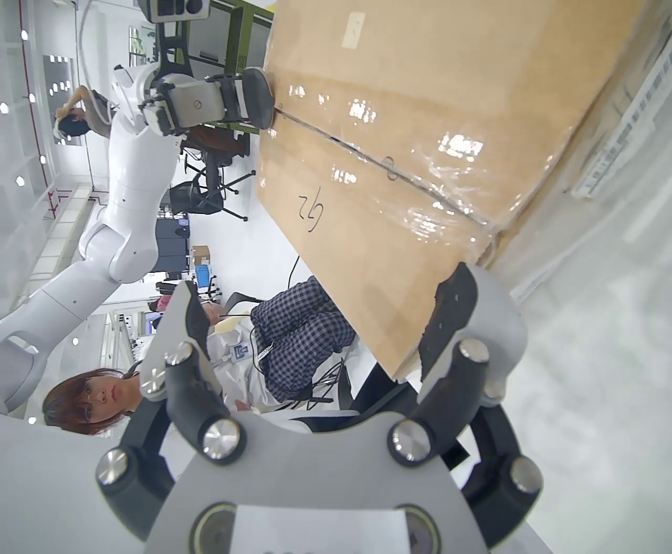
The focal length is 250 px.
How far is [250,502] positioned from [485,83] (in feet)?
0.521

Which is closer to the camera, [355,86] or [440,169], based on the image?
[440,169]

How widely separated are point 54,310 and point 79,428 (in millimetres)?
528

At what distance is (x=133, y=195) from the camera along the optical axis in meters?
0.399

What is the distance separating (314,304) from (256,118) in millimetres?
683

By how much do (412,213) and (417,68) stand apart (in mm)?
76

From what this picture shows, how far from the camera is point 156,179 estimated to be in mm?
399

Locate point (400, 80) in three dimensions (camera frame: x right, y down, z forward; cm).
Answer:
(4.3, -10.3, 13.4)

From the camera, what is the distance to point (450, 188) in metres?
0.119

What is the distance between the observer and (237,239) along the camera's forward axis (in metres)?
3.203

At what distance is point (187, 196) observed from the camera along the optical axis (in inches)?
93.43

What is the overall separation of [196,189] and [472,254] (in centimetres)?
276.7

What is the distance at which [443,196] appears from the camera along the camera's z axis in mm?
122

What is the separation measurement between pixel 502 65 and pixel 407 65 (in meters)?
0.054

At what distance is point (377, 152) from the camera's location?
15.6cm

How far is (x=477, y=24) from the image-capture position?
97mm

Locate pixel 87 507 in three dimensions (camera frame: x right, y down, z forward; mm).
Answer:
(-266, 273, 241)

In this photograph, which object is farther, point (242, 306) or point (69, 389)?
point (242, 306)

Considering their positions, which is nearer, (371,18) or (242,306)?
(371,18)

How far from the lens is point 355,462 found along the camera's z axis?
0.053 m

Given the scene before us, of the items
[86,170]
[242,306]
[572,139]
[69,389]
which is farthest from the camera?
[86,170]

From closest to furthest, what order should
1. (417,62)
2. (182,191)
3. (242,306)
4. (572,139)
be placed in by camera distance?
(572,139) < (417,62) < (242,306) < (182,191)

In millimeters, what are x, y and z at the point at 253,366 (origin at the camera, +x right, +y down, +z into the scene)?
(-272, 387, 952)
